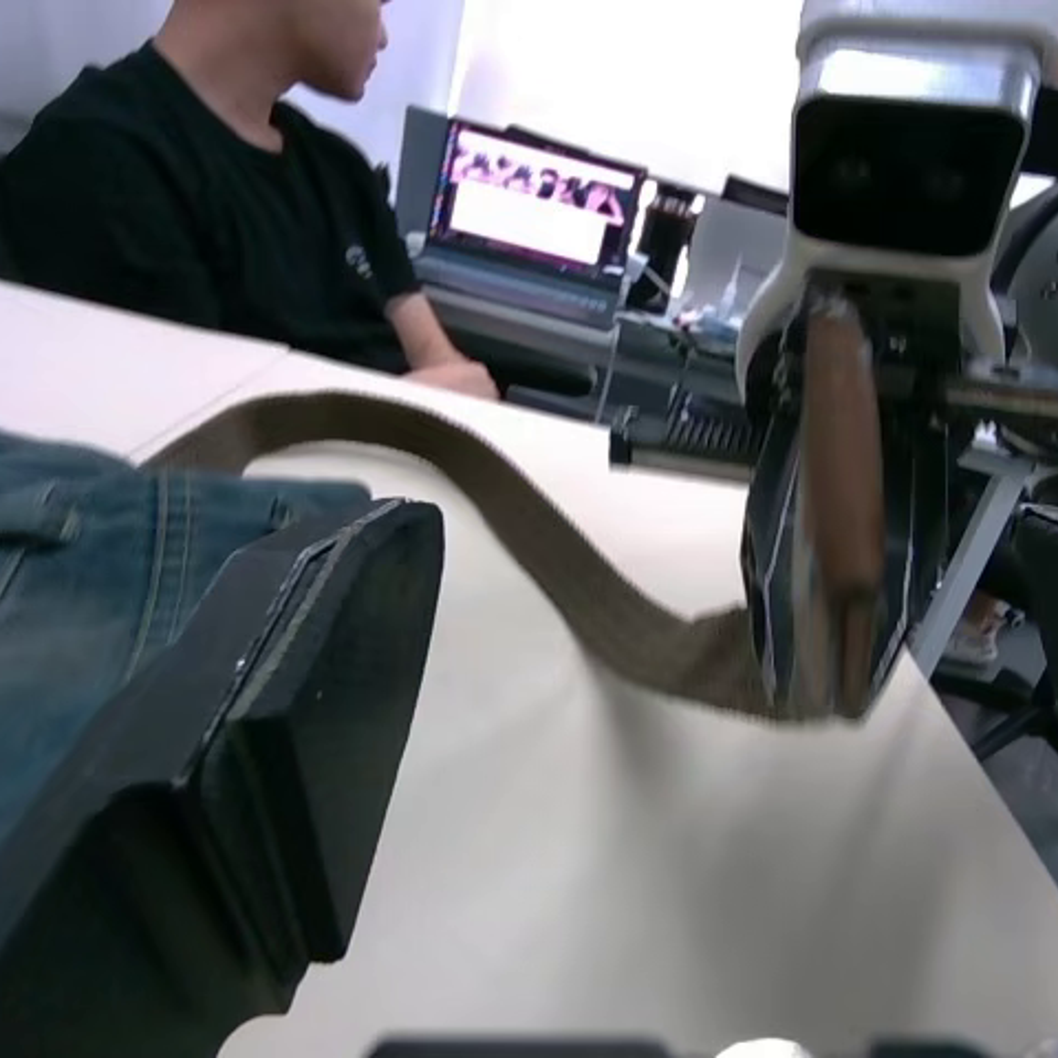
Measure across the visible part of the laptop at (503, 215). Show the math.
Physical size ≈ 32.0 cm
Edges: (435, 198), (627, 246)
Apparent size = √((627 − 435)² + (246 − 198)²) = 198 px
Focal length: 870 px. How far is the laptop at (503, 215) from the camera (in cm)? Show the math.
Depth = focal length × physical size / apparent size = 870 × 32.0 / 198 = 140.6 cm
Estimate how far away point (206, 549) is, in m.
0.295
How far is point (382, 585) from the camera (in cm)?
8.0
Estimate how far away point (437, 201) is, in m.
1.402
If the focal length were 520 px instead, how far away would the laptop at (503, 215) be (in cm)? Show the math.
Depth = focal length × physical size / apparent size = 520 × 32.0 / 198 = 84.0 cm
